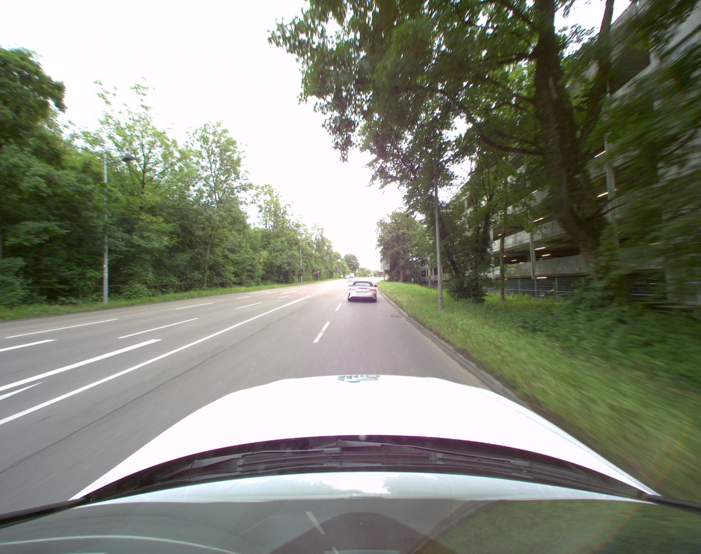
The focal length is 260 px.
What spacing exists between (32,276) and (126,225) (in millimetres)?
7550

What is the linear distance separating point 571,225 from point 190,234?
25.7 m

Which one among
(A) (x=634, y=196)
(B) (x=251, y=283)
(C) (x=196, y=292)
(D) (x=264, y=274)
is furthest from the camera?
(D) (x=264, y=274)

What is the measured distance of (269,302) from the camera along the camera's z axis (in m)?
15.9

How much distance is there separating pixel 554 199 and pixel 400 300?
9206mm

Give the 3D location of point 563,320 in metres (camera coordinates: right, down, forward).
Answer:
(4.64, 0.99, 5.85)

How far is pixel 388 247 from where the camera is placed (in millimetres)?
51605

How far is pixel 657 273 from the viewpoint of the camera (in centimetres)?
377

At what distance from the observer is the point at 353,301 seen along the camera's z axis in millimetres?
16550

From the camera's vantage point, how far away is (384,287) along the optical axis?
94.0ft

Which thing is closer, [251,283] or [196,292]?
[196,292]

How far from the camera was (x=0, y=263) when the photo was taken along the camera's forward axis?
999cm

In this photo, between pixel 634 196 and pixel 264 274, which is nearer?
pixel 634 196

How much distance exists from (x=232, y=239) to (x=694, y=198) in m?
33.7

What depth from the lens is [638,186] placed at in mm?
4328

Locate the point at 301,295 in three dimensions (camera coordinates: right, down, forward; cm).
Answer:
(-432, 161, 2095)

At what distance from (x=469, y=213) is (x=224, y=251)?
26.6 m

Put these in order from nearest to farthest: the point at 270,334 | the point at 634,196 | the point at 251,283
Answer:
the point at 634,196, the point at 270,334, the point at 251,283

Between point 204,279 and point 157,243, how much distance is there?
8.43m

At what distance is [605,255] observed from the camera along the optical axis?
13.7 ft

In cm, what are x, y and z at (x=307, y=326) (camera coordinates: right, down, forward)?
(-155, 162, 846)

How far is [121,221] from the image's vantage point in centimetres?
1701

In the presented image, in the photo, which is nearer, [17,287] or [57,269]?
[17,287]
